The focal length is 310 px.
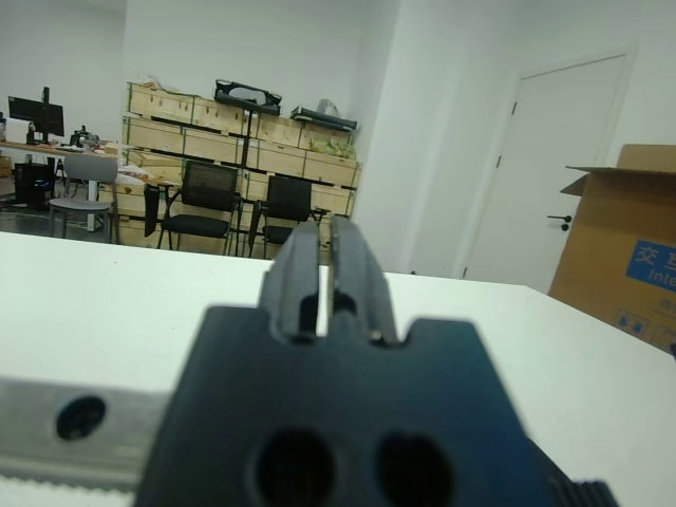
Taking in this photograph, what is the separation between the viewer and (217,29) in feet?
10.17

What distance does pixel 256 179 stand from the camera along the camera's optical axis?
2.78 m

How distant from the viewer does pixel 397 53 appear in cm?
284.7

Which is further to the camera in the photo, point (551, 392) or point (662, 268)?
point (662, 268)

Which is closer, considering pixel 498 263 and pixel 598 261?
pixel 598 261

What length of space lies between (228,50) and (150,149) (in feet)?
4.45

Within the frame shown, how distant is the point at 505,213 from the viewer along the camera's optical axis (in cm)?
298.8

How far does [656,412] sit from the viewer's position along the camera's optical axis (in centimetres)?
38.1

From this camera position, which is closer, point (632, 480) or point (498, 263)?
point (632, 480)

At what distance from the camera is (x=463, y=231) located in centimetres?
341.9

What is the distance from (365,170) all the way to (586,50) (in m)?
1.94

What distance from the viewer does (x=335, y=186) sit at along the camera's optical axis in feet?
10.06

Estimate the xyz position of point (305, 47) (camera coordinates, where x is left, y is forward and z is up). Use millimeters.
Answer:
(149, 3289, 2201)

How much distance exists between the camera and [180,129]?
2716 millimetres

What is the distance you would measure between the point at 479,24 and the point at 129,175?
11.290ft

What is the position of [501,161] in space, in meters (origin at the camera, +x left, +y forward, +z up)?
(-1.803, 3.097, 0.936)

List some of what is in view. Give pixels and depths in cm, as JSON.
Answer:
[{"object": "cardboard carton", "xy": [623, 247], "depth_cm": 193.9}]

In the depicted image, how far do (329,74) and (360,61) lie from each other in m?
0.36
